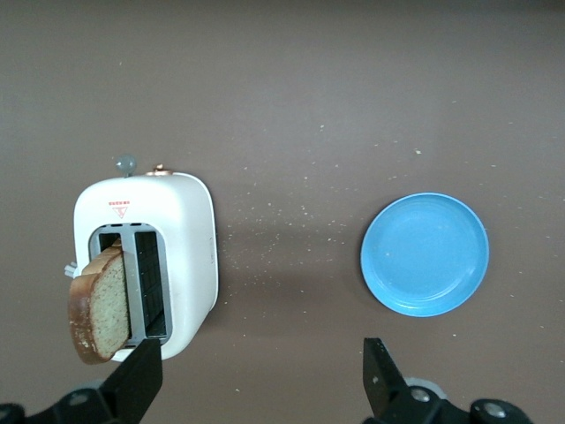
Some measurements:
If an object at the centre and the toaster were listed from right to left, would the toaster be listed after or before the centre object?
after
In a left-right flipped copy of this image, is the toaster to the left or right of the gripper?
right
